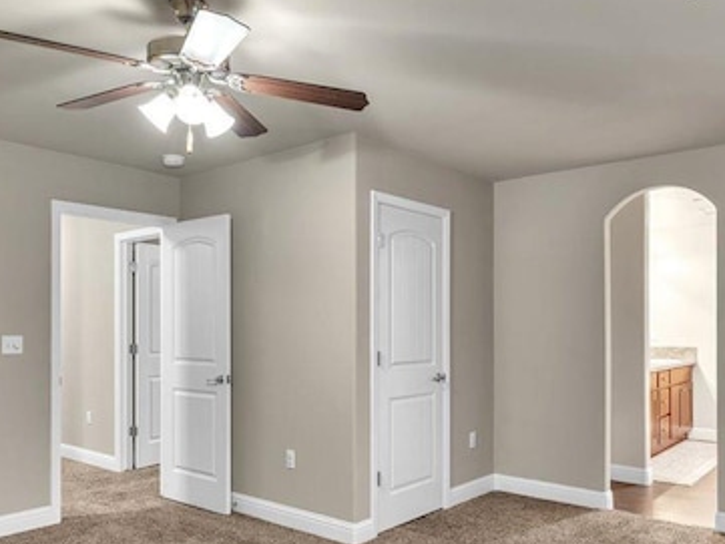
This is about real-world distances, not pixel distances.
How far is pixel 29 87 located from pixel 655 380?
5367mm

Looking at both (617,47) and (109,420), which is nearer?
(617,47)

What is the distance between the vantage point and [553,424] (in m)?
4.96

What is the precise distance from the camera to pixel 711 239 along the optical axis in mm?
7614

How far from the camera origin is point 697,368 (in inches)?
296

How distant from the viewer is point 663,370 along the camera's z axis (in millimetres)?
6484

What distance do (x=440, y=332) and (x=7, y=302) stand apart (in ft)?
8.98

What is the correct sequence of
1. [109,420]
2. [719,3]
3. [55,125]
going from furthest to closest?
[109,420] → [55,125] → [719,3]

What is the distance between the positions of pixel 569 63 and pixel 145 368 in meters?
4.68

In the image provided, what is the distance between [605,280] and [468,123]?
5.44 feet

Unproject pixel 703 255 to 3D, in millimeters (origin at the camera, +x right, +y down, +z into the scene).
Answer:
(3828, -180, 7648)

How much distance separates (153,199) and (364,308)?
6.37 feet

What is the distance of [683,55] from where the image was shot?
2812 millimetres

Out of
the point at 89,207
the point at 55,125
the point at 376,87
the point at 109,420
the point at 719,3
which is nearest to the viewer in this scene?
the point at 719,3

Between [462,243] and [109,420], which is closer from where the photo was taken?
[462,243]

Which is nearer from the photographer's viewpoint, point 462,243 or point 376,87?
point 376,87

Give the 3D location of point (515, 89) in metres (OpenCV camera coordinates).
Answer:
(0.72, -0.85, 3.28)

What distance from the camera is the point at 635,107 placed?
3.50 meters

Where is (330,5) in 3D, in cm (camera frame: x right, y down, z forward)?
(-10, -91, 245)

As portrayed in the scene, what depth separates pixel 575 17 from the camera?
250cm

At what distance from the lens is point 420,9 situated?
2465 millimetres

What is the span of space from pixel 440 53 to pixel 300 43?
56cm

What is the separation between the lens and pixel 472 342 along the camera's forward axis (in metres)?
5.13
